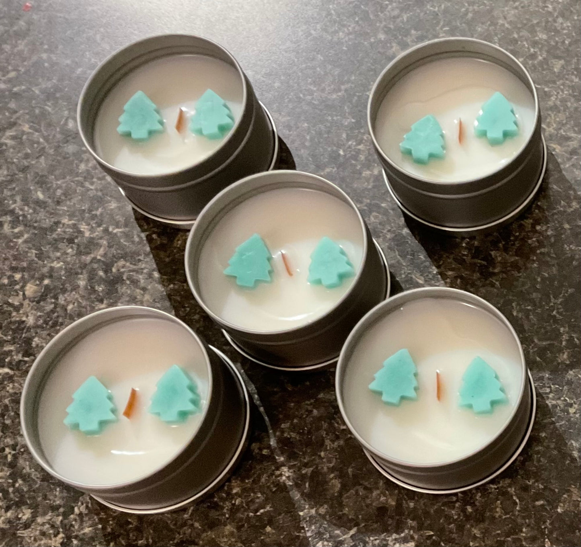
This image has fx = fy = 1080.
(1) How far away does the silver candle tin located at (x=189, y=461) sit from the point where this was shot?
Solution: About 42.3 cm.
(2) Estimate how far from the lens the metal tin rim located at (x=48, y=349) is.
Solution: About 45.7 cm.
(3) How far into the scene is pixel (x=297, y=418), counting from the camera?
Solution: About 45.9 cm.
